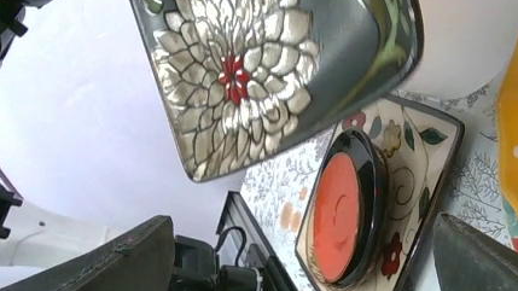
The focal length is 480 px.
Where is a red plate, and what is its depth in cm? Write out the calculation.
Position in the image: (338, 195)
Edge pixels: (333, 282), (341, 154)
Size in pixels = √((341 − 333)² + (282 − 154)²) = 128 px
Actual size ≈ 11.9 cm
Depth = focal length × actual size ÷ size in pixels = 480 × 11.9 ÷ 128 = 44.6 cm
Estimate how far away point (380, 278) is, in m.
0.406
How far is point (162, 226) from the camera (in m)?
0.135
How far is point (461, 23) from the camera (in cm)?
30.3
